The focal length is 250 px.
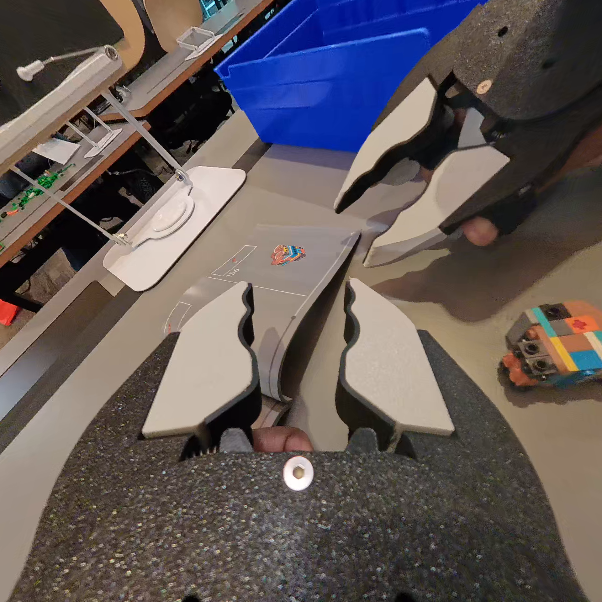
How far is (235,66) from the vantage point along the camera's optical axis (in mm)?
297

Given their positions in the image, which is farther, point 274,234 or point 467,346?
point 274,234

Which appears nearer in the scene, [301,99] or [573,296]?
[573,296]

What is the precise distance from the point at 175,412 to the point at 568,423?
0.181 m

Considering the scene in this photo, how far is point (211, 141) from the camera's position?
1.594ft

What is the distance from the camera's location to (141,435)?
6.1 centimetres

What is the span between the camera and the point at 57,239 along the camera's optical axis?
1282mm

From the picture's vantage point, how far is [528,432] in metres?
0.131

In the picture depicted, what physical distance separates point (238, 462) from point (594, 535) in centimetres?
16.3

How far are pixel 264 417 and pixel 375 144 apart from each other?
19.6 cm

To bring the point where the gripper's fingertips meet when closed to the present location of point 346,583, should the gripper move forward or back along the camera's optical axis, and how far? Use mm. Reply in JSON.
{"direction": "back", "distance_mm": 107}

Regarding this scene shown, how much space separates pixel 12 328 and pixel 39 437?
10.212 feet

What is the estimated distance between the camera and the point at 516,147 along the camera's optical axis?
11.7 centimetres

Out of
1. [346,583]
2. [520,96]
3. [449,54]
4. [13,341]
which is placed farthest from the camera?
[13,341]

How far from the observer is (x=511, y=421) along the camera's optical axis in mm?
135

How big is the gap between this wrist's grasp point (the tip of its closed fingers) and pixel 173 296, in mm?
207

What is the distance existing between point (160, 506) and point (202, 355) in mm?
42

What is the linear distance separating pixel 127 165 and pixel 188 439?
173.4 cm

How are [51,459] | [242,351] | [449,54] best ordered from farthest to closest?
[51,459], [449,54], [242,351]

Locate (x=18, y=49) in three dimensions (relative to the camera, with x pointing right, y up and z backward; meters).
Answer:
(-0.288, 0.256, -0.258)

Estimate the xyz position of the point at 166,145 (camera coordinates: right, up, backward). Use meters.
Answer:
(-0.917, 1.060, -1.727)

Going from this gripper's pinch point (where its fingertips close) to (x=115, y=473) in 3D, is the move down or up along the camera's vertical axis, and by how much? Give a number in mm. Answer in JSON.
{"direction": "down", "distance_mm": 46}

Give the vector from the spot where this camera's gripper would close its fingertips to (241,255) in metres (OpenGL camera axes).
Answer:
(-0.062, 0.039, -0.122)

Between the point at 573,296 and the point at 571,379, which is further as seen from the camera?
the point at 573,296

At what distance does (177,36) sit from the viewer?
1.411 metres

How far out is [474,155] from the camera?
0.422ft

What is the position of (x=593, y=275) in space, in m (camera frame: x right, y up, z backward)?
(0.179, 0.016, -0.154)
